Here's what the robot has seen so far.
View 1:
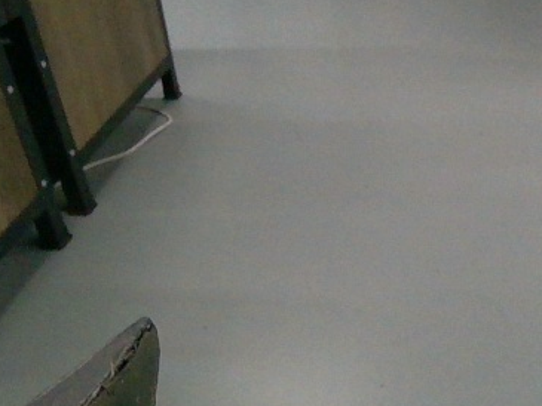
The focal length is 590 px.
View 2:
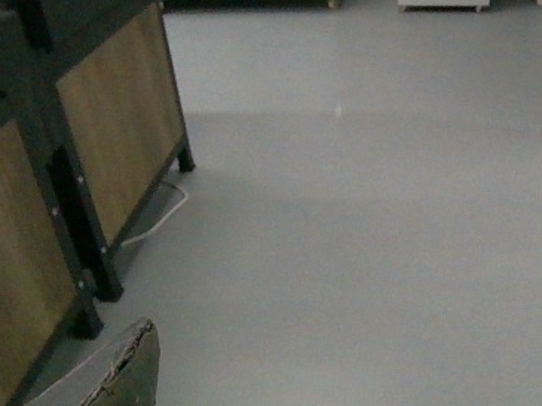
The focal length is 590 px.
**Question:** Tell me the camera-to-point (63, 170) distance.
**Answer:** 122.5 cm

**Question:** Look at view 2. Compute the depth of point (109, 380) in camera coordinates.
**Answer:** 8.5 cm

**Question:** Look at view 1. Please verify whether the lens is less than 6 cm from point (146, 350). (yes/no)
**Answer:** No

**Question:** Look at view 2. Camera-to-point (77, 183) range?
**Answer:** 124.8 cm

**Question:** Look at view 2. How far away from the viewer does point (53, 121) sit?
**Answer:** 118.7 cm

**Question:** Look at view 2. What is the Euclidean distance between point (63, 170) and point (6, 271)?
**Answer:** 23.8 cm

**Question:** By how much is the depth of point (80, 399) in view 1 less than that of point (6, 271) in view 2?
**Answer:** 99.6 cm

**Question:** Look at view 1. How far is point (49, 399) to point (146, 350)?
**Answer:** 1.8 cm

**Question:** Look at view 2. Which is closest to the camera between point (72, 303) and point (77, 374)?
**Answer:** Point (77, 374)

